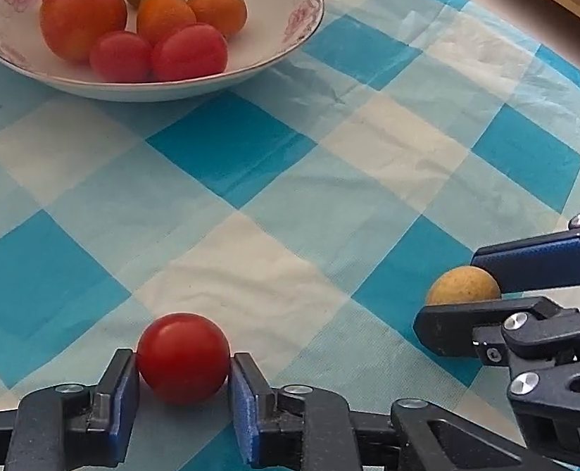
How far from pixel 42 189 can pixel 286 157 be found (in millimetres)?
101

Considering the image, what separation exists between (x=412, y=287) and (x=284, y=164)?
0.073 m

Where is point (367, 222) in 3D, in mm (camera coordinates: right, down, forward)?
(30, -5, 206)

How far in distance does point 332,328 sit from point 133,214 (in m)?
0.084

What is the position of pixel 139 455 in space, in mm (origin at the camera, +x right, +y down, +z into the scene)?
(-42, 64, 138)

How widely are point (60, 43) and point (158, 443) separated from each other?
0.177 m

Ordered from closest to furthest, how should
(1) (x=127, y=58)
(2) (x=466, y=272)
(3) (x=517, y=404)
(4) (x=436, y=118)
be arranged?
(3) (x=517, y=404)
(2) (x=466, y=272)
(1) (x=127, y=58)
(4) (x=436, y=118)

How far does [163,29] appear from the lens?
0.712 ft

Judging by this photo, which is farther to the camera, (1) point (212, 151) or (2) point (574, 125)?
(2) point (574, 125)

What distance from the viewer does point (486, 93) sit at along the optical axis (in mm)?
270

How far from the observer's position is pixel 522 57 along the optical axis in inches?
11.33

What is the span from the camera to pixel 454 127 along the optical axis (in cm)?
24.9

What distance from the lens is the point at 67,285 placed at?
0.167 meters

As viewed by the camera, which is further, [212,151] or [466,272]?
[212,151]

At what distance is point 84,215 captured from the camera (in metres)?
0.186

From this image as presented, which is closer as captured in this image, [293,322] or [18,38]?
[293,322]

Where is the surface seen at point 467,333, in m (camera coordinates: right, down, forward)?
(0.055, 0.029, 0.152)

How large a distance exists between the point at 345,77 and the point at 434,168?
6.8 cm

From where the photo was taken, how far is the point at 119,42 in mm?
206

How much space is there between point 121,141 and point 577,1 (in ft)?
3.288

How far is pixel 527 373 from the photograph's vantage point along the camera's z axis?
10.4 centimetres

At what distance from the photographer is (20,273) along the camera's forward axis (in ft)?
0.546

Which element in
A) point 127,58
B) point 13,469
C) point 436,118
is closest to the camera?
point 13,469
